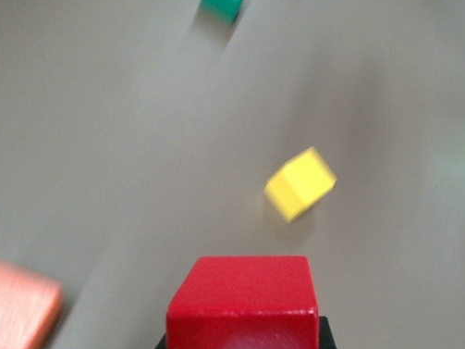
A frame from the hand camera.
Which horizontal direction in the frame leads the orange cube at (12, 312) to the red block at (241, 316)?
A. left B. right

B

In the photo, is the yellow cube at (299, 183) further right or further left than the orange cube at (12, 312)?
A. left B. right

B

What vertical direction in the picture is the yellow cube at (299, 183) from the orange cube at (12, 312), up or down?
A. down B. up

B

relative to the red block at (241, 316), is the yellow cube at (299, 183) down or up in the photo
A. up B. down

A

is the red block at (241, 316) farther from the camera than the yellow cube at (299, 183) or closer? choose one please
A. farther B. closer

B

